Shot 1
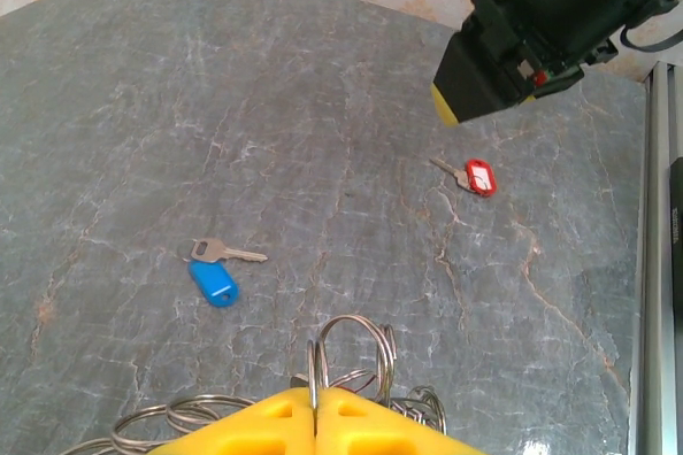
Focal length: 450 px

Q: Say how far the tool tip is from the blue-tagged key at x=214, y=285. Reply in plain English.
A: The gap from the gripper tips to the blue-tagged key at x=214, y=285 is around 22.3 cm.
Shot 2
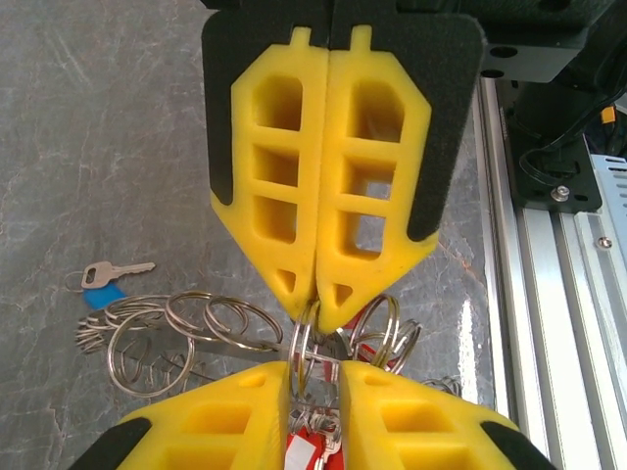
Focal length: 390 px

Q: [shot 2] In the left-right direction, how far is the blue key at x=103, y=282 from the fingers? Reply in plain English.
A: To be in line with the blue key at x=103, y=282, the fingertips should slide 15.9 cm to the left.
